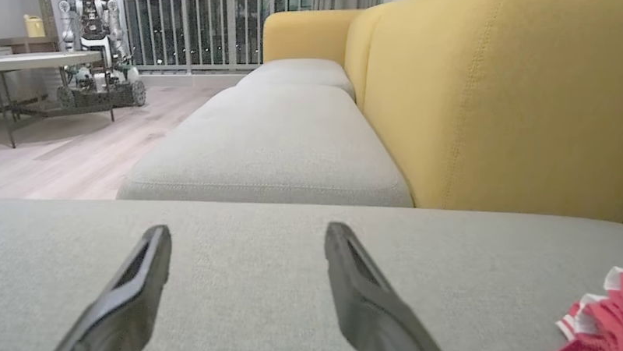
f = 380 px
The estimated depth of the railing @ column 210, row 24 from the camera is 400 centimetres.
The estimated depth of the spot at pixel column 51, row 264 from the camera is 34 centimetres.
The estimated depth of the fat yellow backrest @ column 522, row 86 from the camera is 61 centimetres.
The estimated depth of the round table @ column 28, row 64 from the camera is 192 centimetres.
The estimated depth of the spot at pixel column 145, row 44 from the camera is 408 centimetres.
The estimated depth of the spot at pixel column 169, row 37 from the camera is 405 centimetres.
